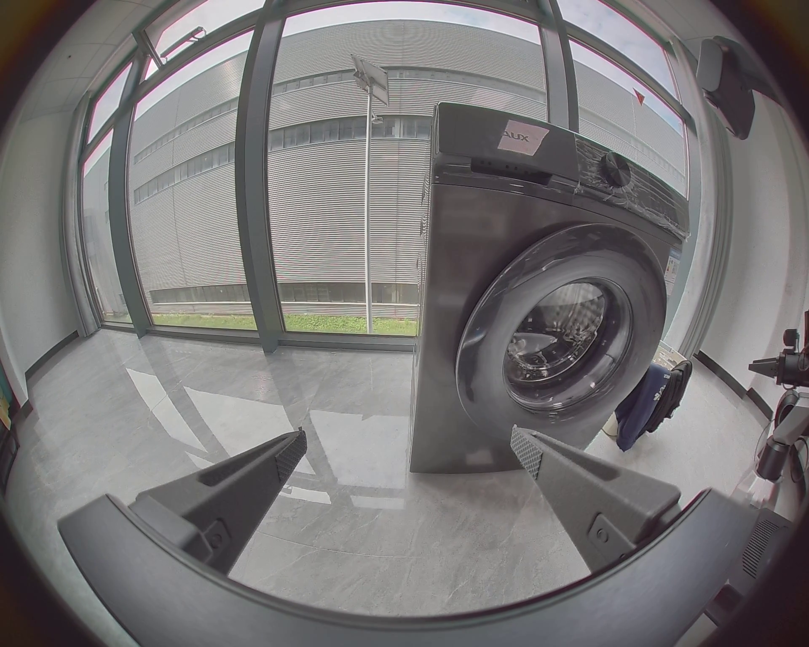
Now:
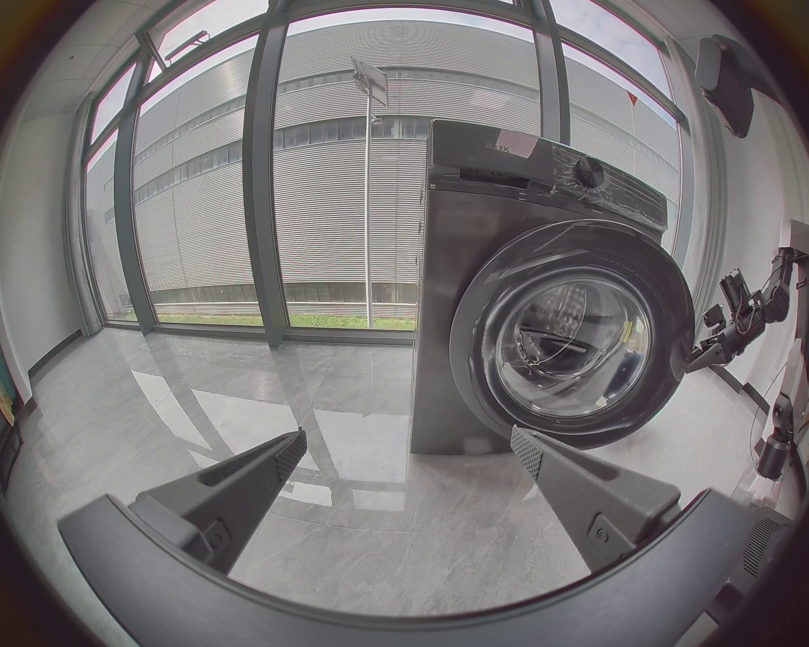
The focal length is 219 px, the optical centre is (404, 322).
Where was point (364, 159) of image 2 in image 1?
[364, 158]
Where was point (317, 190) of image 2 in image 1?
[314, 189]
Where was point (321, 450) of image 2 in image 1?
[319, 463]
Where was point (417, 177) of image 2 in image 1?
[418, 177]
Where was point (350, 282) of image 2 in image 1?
[349, 282]
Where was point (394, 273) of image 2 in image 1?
[394, 274]
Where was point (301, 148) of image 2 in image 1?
[298, 148]
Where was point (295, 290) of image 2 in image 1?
[294, 289]
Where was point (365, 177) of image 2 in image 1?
[364, 177]
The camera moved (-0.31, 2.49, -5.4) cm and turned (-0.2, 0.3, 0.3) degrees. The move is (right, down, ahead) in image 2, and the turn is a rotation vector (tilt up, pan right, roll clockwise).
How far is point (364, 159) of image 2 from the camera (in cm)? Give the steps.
Match in image 1: (364, 158)
Lens distortion: too large to triangulate
Depth by eye ~ 90.9 cm
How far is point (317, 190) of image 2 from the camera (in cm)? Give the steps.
Match in image 1: (314, 189)
Lens distortion: too large to triangulate
Depth by eye ~ 97.4 cm
